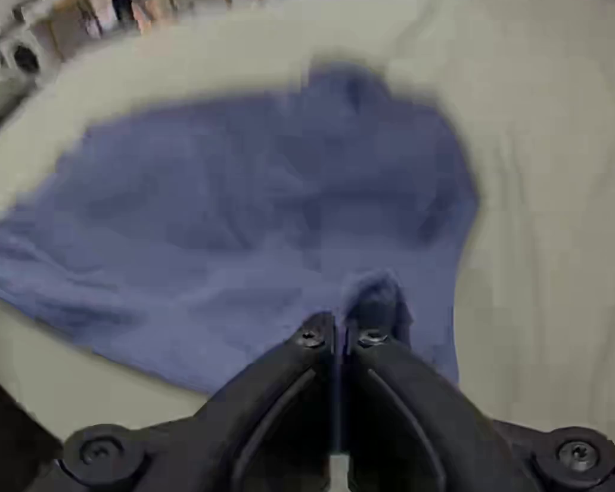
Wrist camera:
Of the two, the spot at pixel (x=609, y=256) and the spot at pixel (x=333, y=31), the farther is the spot at pixel (x=333, y=31).
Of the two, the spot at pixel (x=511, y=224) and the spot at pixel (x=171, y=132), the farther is the spot at pixel (x=171, y=132).
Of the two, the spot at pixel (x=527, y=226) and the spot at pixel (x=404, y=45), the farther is the spot at pixel (x=404, y=45).
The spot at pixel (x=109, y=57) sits 0.858 m from the camera.
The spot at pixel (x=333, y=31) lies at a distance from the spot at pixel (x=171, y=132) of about 0.344 m.
